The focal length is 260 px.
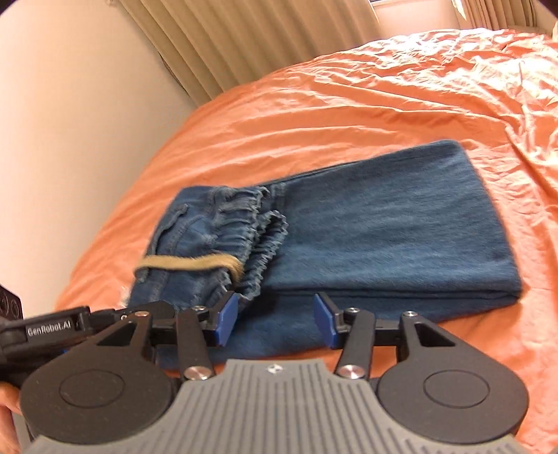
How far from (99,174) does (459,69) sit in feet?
4.87

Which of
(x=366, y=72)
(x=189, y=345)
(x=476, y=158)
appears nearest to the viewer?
(x=189, y=345)

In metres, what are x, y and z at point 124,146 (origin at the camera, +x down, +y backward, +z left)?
(-0.501, -1.239, 0.840)

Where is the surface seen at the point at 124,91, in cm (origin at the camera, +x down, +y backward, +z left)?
(-87.0, -122.1, 90.6)

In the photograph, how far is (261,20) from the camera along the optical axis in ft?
3.79

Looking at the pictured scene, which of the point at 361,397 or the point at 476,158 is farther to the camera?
the point at 476,158

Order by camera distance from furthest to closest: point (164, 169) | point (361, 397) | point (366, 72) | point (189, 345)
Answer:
point (164, 169), point (366, 72), point (189, 345), point (361, 397)

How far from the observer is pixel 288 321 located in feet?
0.71

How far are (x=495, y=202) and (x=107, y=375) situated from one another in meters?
0.30

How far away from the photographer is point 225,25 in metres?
1.23

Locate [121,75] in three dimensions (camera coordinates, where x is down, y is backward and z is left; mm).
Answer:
(-978, -1188, 941)

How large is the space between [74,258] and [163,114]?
1.06 m

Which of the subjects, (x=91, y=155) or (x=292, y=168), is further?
(x=91, y=155)

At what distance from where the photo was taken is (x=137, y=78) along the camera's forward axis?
4.250 ft

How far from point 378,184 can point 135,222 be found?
503 mm

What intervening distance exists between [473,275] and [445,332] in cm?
13.8

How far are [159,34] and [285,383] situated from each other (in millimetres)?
2057

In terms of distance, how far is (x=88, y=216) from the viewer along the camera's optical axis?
104.3 centimetres

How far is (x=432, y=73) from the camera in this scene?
16.25 inches

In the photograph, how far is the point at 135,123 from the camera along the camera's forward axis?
1.30 m

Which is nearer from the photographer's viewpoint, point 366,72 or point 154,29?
point 366,72

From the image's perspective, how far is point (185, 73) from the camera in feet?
5.01

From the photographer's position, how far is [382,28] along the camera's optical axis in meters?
1.07
